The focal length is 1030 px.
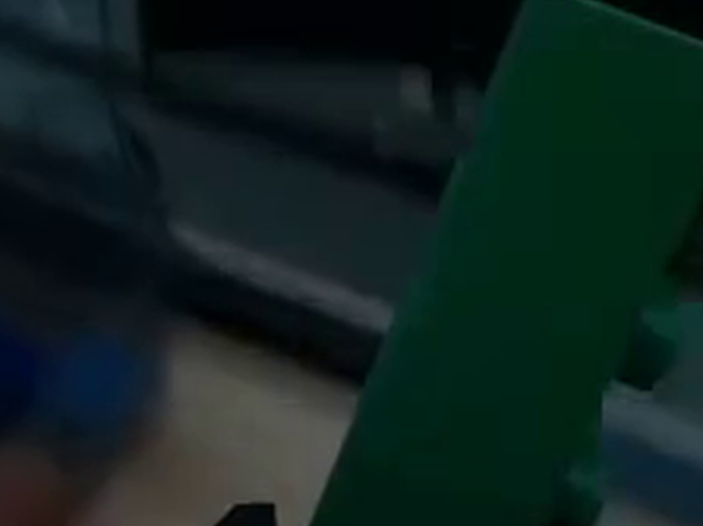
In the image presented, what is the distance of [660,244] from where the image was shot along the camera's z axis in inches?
3.39

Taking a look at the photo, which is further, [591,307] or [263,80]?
[263,80]

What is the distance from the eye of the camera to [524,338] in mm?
88

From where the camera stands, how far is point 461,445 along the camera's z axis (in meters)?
0.090

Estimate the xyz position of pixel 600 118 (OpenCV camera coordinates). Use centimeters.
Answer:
(2.0, -1.2, 8.6)

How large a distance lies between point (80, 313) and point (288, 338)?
0.275 ft

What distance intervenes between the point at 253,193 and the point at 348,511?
164.2 centimetres

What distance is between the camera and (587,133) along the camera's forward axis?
0.086 m

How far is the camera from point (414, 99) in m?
1.910

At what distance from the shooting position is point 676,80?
8.5cm

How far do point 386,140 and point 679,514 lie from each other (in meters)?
1.505

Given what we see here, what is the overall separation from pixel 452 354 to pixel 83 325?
330 mm

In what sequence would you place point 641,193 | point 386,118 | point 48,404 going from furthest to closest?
point 386,118 → point 48,404 → point 641,193

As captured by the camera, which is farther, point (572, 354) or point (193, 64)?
point (193, 64)

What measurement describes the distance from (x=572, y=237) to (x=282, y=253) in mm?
1547

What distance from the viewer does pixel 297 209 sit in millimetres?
1703

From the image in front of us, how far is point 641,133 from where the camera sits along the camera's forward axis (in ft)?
0.281

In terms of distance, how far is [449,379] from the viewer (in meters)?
0.089

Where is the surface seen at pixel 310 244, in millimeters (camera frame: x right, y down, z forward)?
(-67, -27, 1647)

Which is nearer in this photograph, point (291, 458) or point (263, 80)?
point (291, 458)

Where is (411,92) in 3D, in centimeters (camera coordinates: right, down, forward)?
(10.7, -30.5, 192.0)

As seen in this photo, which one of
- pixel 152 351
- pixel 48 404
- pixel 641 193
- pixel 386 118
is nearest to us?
pixel 641 193
